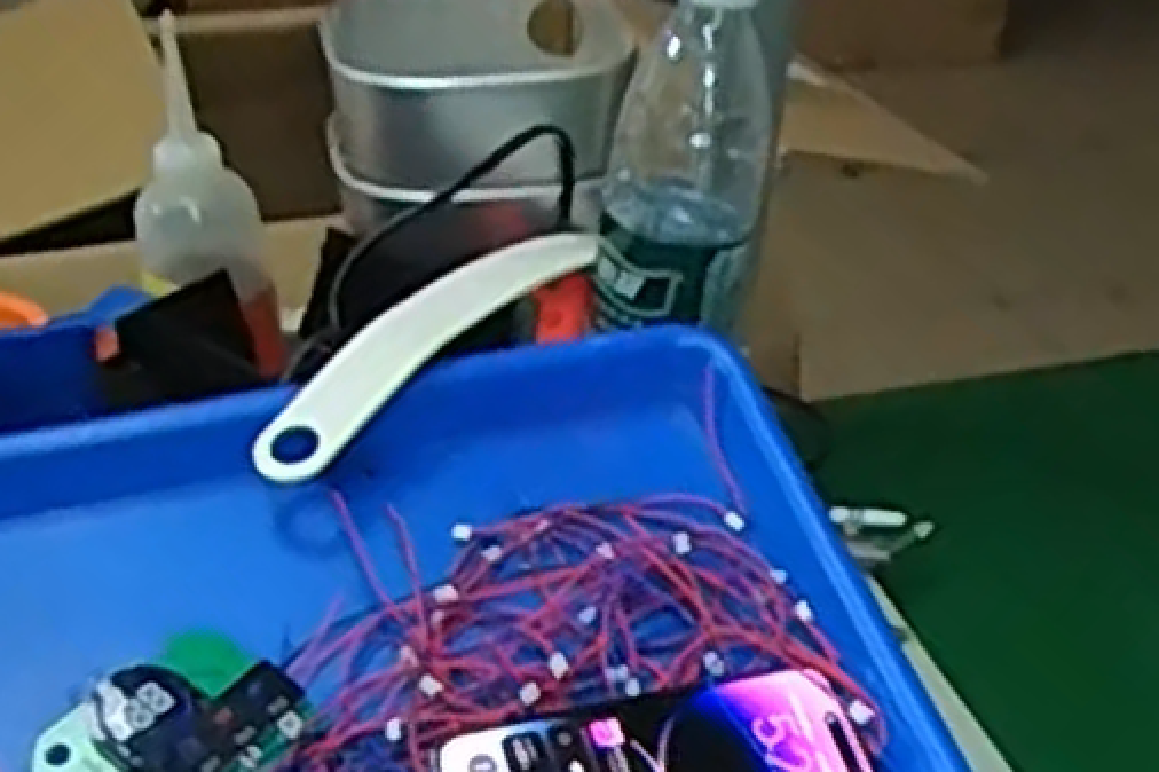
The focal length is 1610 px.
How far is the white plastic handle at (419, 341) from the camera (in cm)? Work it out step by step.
Edges: (254, 472), (569, 233)
True size: about 16.1 cm
Size in the image = sqrt((569 - 254)^2 + (472 - 233)^2) = 395 px
Distance from the camera = focal length * true size / size in the image = 1610 * 16.1 / 395 = 65.6 cm
